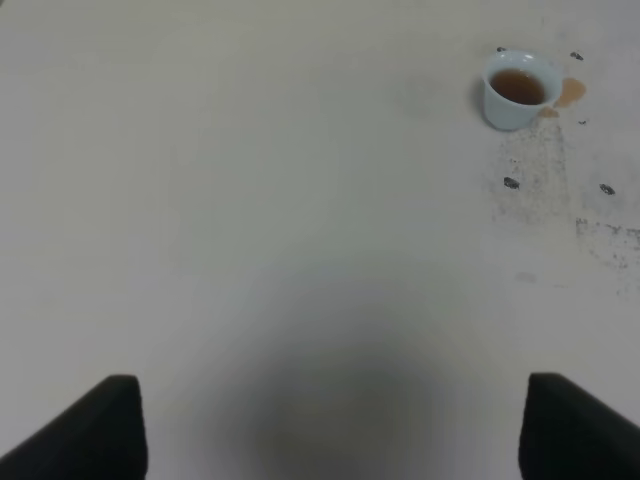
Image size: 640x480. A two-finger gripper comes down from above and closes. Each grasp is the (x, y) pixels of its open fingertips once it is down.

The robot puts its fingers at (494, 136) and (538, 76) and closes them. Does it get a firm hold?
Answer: Yes

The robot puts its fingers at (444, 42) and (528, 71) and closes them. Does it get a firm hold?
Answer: No

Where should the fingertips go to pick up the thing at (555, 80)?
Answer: [[463, 83], [561, 122]]

